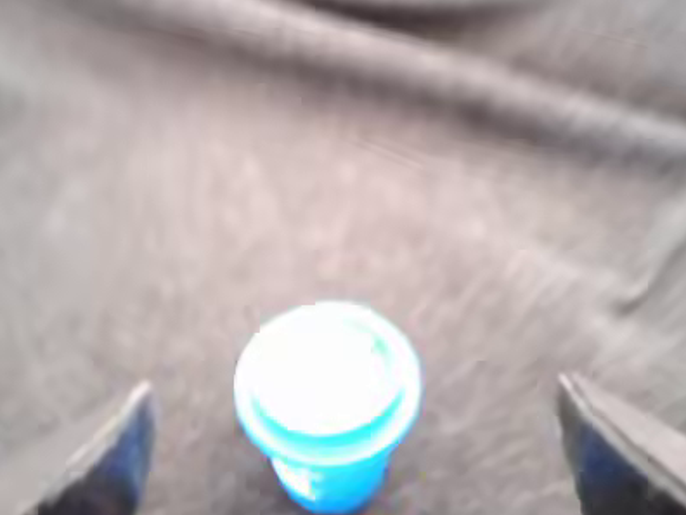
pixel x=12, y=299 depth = 24.1cm.
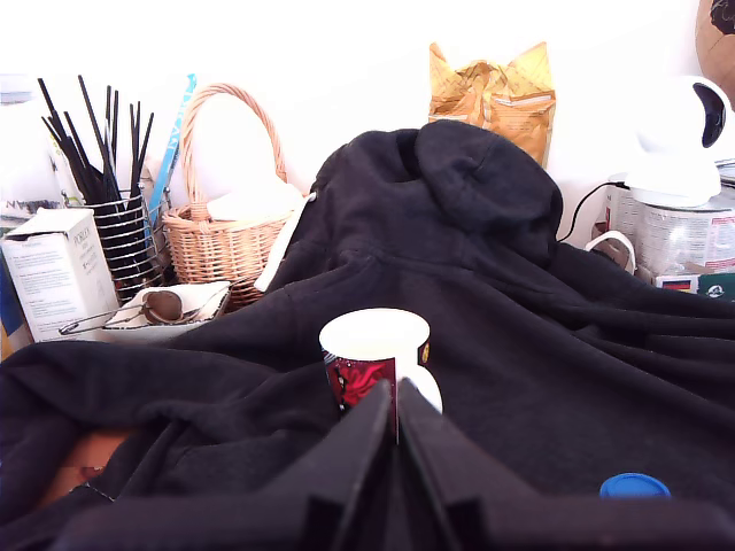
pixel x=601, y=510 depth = 5.5cm.
